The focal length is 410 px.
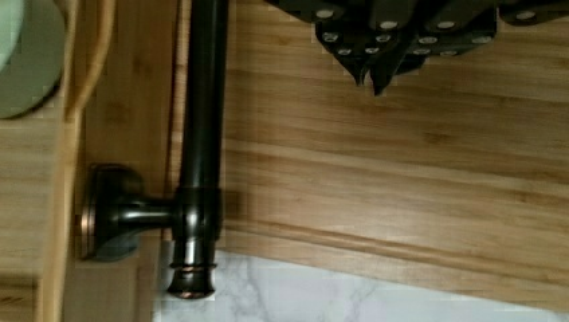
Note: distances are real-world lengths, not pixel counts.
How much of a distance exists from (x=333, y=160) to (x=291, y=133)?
0.036 m

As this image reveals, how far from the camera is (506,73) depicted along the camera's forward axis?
276 millimetres

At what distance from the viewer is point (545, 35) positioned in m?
0.275

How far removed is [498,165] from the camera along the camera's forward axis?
0.269 metres

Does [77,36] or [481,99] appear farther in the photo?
[481,99]

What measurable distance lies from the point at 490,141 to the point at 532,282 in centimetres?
9.1

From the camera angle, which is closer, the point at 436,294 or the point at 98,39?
the point at 98,39

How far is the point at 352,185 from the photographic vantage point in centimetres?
28.2

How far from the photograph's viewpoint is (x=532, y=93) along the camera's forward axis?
272 millimetres

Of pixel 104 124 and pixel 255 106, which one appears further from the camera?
pixel 255 106

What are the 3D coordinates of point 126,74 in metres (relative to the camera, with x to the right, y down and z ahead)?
(-0.099, -0.049, 0.250)

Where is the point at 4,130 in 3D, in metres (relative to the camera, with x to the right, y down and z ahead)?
(-0.219, -0.020, 0.317)

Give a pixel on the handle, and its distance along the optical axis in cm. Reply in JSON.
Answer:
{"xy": [200, 101], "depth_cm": 23.2}

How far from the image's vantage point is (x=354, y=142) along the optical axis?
286mm

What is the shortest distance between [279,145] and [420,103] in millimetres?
101

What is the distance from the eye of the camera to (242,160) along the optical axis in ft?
0.979

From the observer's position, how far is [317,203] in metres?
0.284

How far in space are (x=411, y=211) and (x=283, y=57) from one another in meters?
0.141
